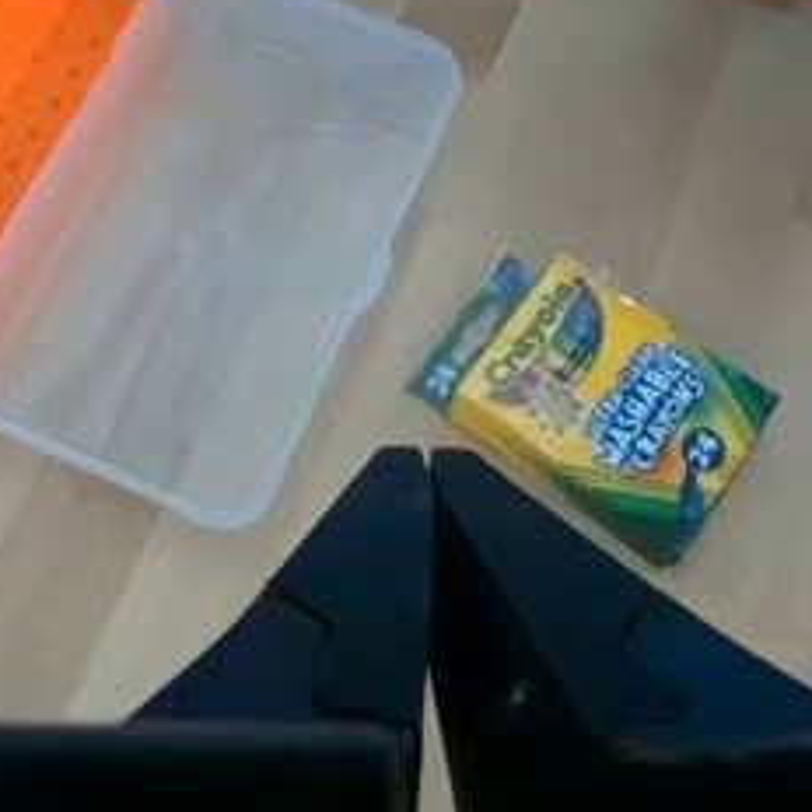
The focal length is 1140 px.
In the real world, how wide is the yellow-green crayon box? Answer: About 7.3 centimetres, judging by the image.
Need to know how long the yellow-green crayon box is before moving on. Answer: Around 11.8 centimetres long.
